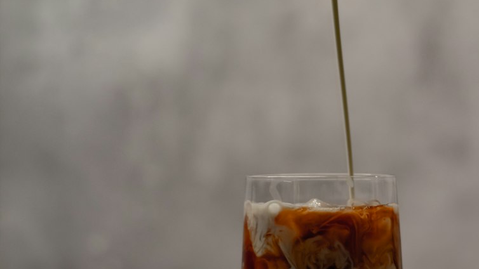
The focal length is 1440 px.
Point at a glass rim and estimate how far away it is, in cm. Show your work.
Pixel: (320, 177)
Opposite edges: (246, 177), (395, 177)
Apparent size = 395 - 246 = 149 px
Physical size ~ 6.5 cm
Depth = focal length * physical size / apparent size = 1440 * 6.5 / 149 = 62.8 cm
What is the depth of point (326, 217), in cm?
60.7
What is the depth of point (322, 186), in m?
0.621
